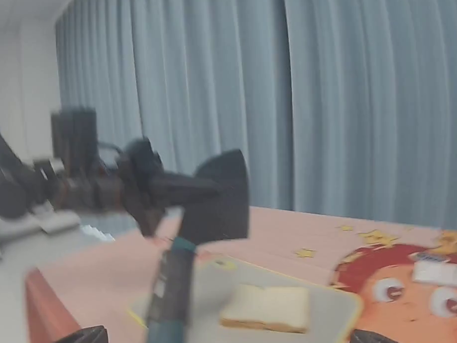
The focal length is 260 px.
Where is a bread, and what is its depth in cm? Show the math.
Position in the image: (255, 307)
Edges: (224, 306), (309, 310)
Apparent size = sqrt((309 - 224)^2 + (310 - 306)^2) = 85 px
Physical size: about 10.0 cm
Depth = focal length * physical size / apparent size = 260 * 10.0 / 85 = 30.6 cm
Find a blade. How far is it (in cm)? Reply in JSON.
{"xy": [222, 217], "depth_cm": 26.7}
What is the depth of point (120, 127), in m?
1.918
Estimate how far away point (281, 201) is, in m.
1.204
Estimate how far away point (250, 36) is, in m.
1.138
